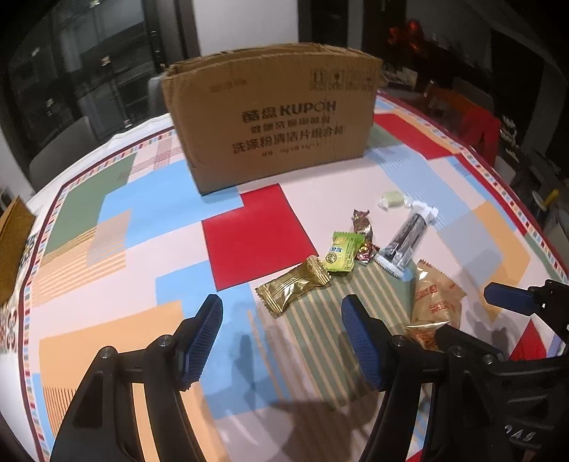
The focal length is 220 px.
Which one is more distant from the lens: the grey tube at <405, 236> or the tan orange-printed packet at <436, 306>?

The grey tube, it's more distant.

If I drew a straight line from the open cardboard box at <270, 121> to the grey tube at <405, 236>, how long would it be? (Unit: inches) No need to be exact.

The distance is about 7 inches.

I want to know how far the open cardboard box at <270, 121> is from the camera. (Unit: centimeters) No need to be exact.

Close to 20 centimeters.

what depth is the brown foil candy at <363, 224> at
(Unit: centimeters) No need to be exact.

Somewhere near 19 centimeters.

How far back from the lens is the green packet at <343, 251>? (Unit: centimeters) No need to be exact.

Roughly 18 centimeters from the viewpoint.

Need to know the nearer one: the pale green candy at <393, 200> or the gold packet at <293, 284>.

The gold packet, by the look of it.

